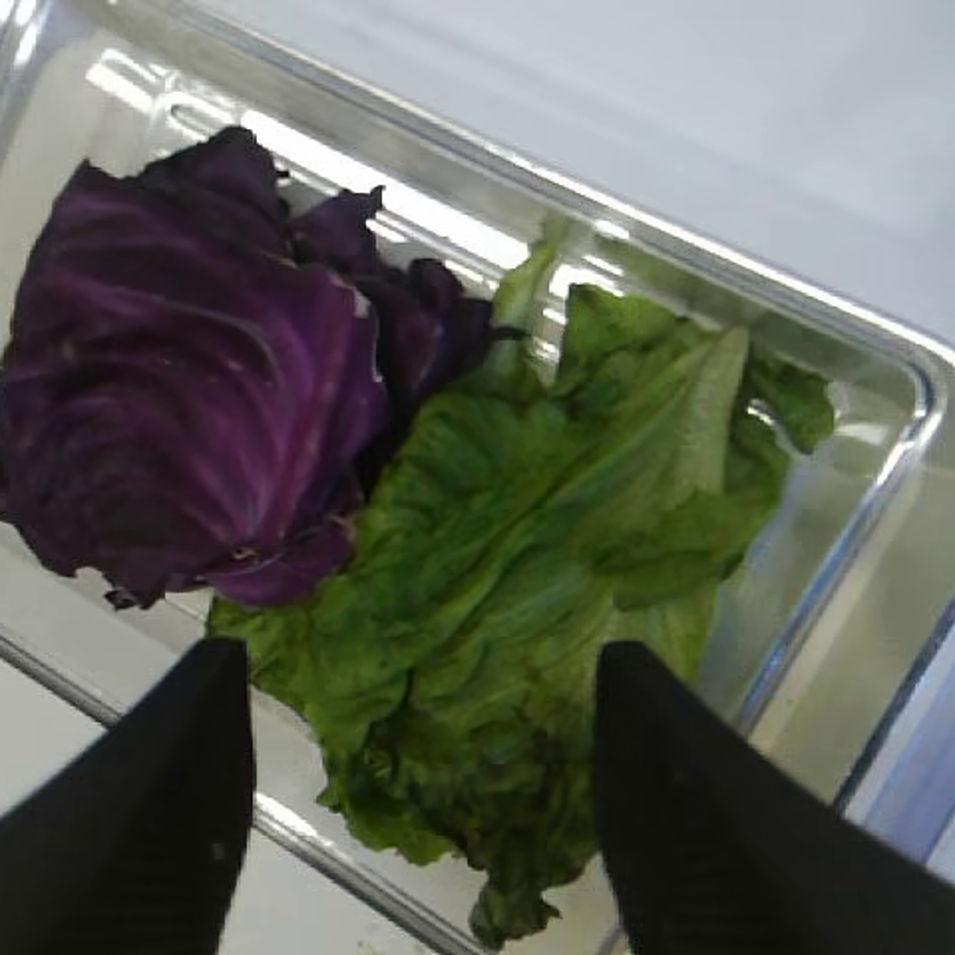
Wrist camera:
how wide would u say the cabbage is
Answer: 9.0 centimetres
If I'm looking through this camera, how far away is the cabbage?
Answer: 20.1 centimetres
